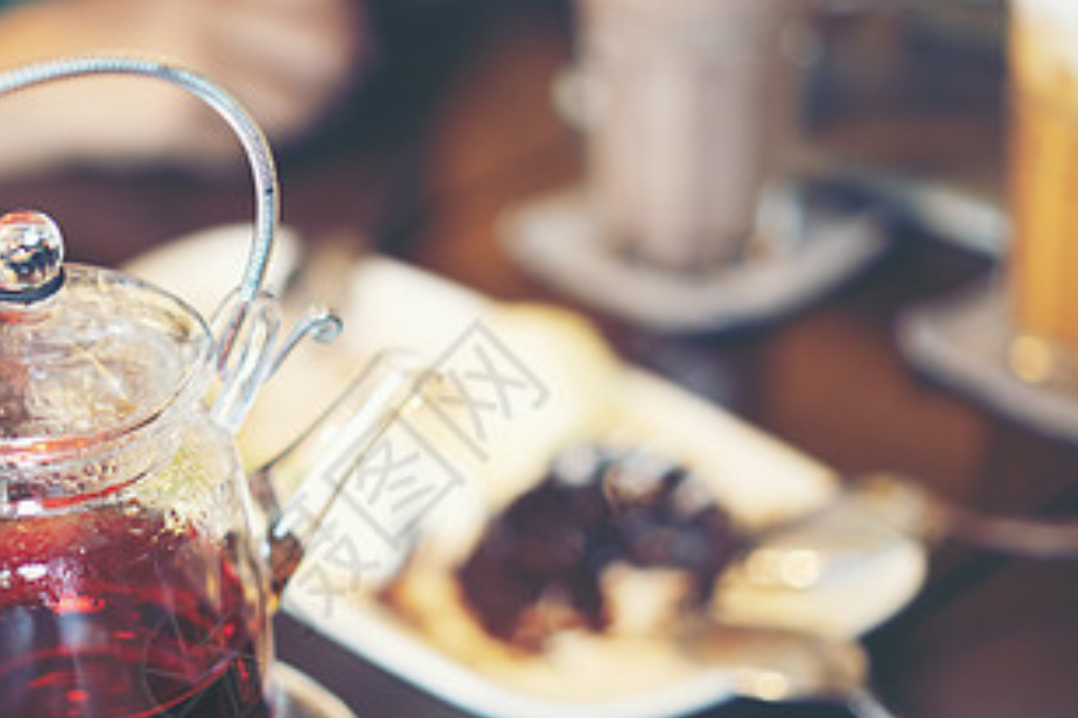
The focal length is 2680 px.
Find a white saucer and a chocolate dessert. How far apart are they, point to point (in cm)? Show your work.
White saucer: pixel (694, 295), depth ≈ 87.1 cm
Chocolate dessert: pixel (596, 548), depth ≈ 74.2 cm
Difference across the image ≈ 9.2 cm
Depth difference = 87.1 − 74.2 = 12.9 cm
Distance = √(difference across the image² + depth difference²) = √(9.2² + 12.9²) = 15.8 cm
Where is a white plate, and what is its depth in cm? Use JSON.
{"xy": [491, 467], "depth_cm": 78.8}
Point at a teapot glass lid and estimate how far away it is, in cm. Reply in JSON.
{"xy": [29, 359], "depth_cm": 56.0}
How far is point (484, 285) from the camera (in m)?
0.89
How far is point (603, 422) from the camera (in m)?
0.80
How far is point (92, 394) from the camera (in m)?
0.56
